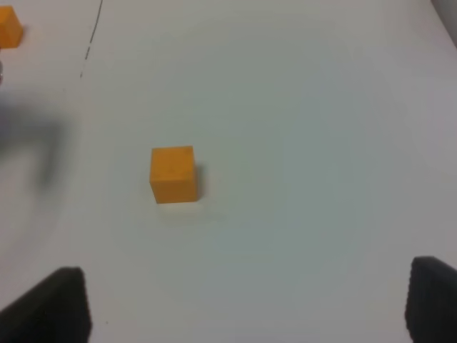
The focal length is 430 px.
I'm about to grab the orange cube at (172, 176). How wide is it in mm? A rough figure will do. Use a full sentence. The orange cube at (172, 176) is roughly 39mm across.
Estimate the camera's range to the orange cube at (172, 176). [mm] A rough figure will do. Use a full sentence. In this image, the depth of the orange cube at (172, 176) is roughly 376mm.
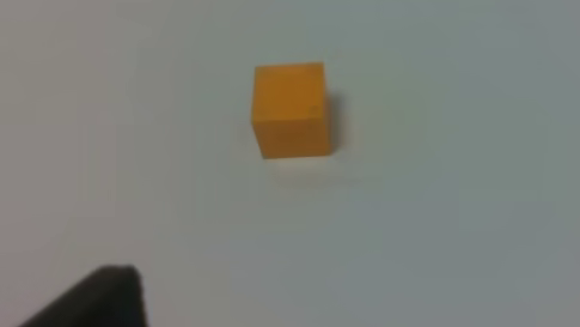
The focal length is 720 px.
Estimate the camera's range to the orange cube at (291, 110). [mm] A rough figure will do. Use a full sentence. In this image, the depth of the orange cube at (291, 110) is roughly 377mm.
